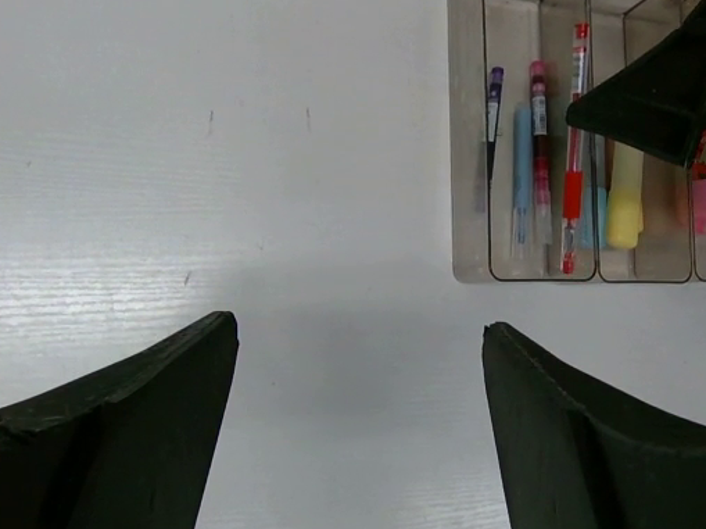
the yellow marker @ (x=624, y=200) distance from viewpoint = 38.6cm.
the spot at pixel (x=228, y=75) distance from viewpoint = 36.4cm.
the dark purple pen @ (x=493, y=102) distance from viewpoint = 40.4cm.
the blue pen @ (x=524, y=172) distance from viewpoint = 39.8cm.
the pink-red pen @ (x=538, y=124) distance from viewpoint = 40.0cm.
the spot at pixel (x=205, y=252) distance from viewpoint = 35.3cm.
